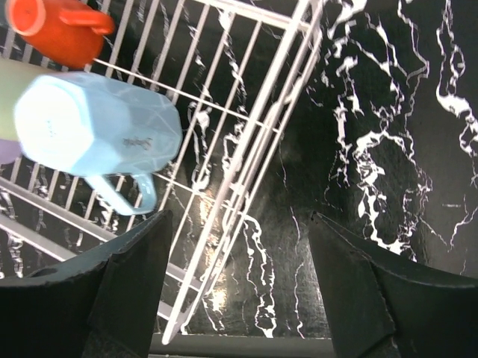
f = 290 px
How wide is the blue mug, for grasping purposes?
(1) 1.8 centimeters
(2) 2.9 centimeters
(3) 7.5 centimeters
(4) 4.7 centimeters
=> (3) 7.5 centimeters
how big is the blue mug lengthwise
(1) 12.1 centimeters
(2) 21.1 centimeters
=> (1) 12.1 centimeters
